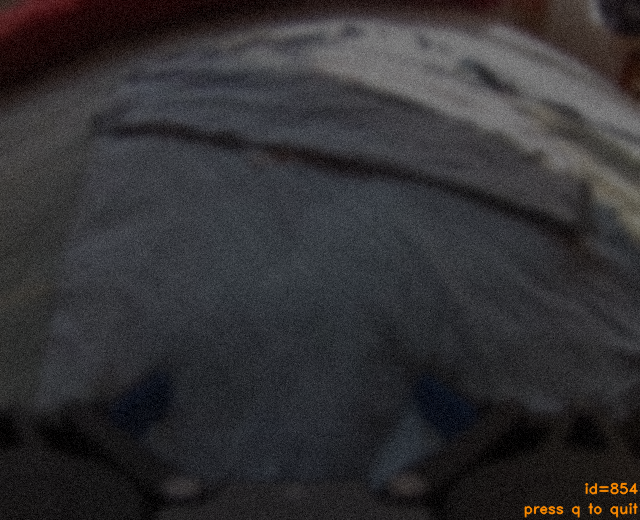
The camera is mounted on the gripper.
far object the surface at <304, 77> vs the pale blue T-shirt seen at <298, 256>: surface at <304, 77>
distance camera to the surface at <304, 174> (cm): 24
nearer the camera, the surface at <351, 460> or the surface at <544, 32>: surface at <351, 460>
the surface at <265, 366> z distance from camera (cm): 15
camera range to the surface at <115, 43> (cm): 55
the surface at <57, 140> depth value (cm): 30
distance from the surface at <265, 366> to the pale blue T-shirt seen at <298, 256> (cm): 6
